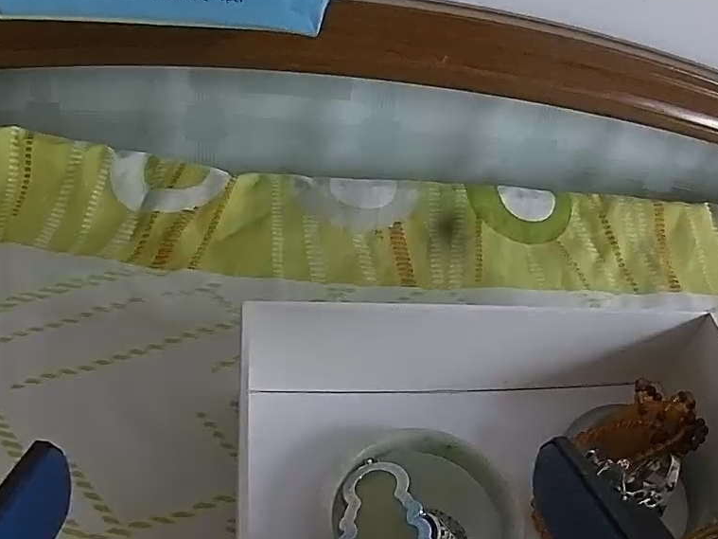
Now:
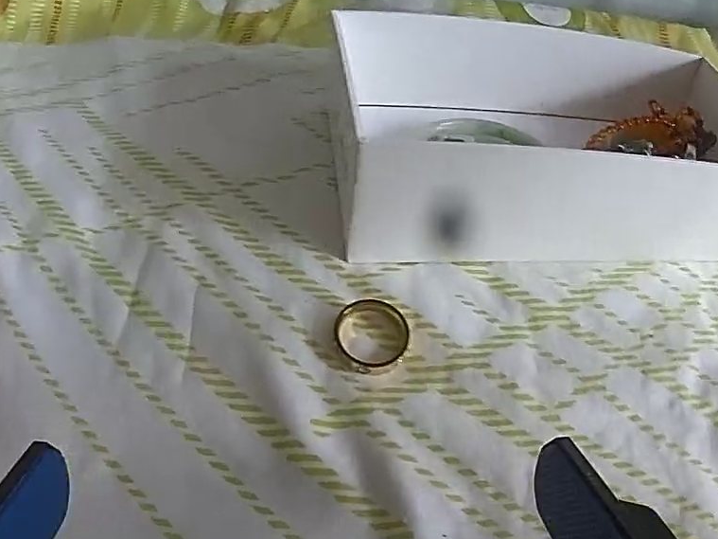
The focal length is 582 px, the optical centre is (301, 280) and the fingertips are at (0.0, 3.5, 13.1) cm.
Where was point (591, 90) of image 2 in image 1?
[567, 361]
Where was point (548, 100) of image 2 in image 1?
[512, 376]
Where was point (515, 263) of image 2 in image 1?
out of view
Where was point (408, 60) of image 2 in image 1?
[332, 357]
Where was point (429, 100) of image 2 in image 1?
[362, 385]
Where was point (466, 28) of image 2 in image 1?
[416, 322]
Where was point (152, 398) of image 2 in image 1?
out of view
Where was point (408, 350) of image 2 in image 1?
out of view
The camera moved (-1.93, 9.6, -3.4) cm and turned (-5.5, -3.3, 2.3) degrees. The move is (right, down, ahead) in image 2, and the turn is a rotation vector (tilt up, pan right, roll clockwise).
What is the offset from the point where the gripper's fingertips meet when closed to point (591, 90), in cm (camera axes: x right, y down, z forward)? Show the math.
Match in image 1: (567, 361)
Lens distortion: too large to triangulate
Depth ~ 23.5 cm
Right of the camera ~ 13.4 cm
Down from the camera ~ -8.8 cm
From the fingertips = (right, down, depth) - fingertips = (13.4, -8.8, 23.5) - (0.0, 3.5, 13.1) = (13.4, -12.3, 10.4) cm
Between the fingers? no
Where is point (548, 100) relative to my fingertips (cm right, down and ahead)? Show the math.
Match in image 1: (512, 376)
Lens distortion: too large to triangulate
Depth ~ 24.0 cm
Right of the camera ~ 11.2 cm
Down from the camera ~ -8.2 cm
From the fingertips = (right, down, depth) - fingertips = (11.2, -8.2, 24.0) - (0.0, 3.5, 13.1) = (11.2, -11.7, 10.9) cm
Between the fingers? no
